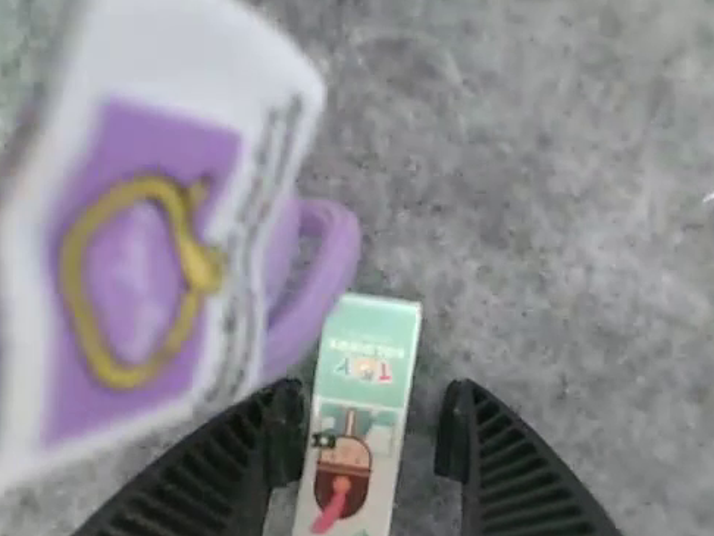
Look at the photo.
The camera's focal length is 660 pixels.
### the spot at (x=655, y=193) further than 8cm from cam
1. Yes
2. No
1.

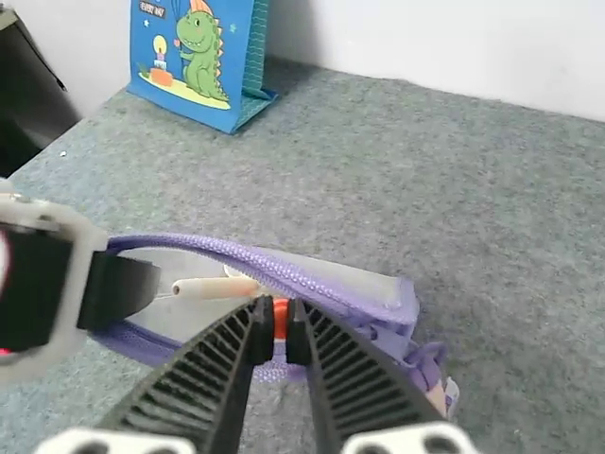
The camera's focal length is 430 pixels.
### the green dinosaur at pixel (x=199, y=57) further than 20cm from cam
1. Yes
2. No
1.

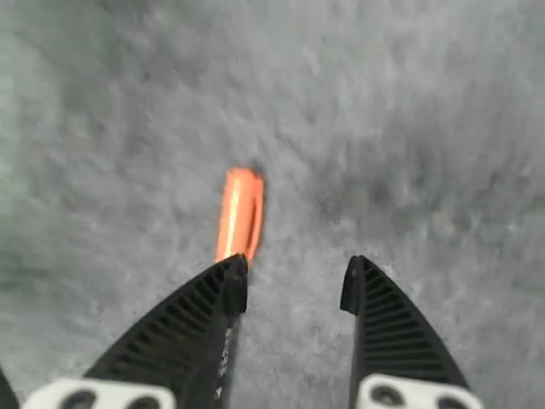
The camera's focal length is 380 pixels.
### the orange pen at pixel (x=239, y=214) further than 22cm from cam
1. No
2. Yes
1.

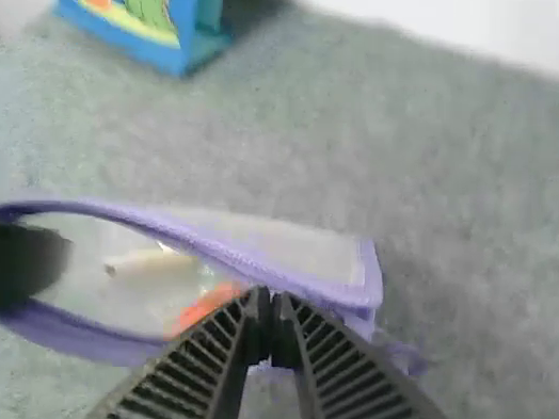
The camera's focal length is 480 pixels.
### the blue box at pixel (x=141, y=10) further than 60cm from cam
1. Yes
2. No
2.

